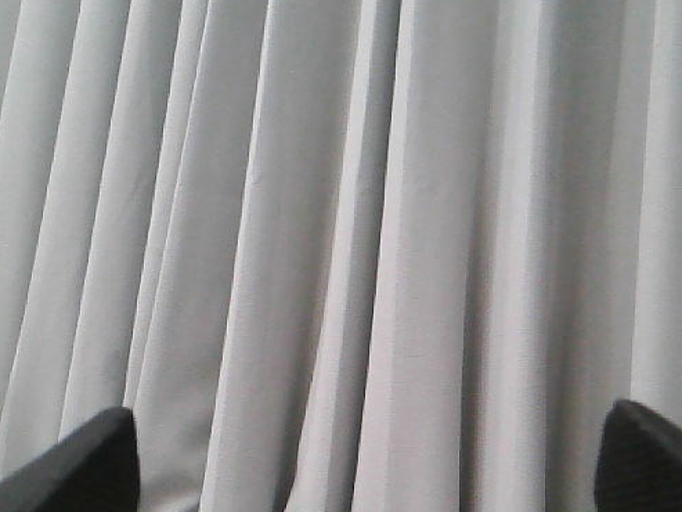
A string stretched from point (435, 251) to point (219, 194) would measure 0.280 metres.
Out of point (621, 505) and point (46, 222), closest to the camera is point (621, 505).
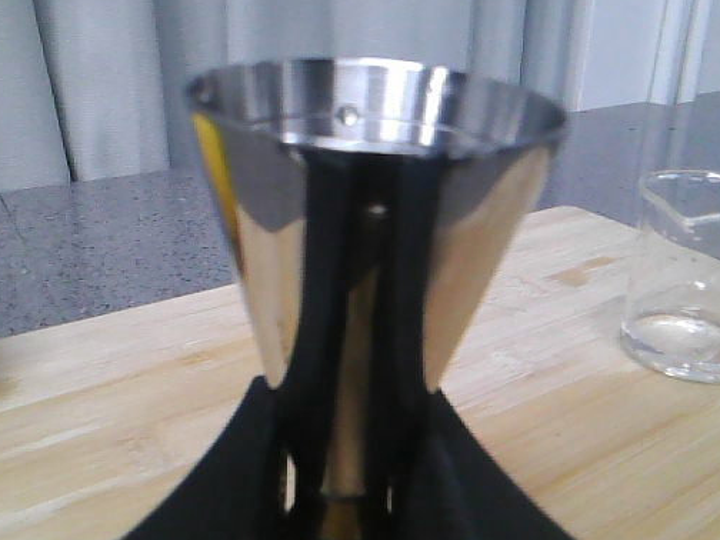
A string stretched from point (592, 309) to point (573, 280) would measure 0.026 metres.
Out of point (412, 17) and point (663, 227), closest to the camera is point (663, 227).
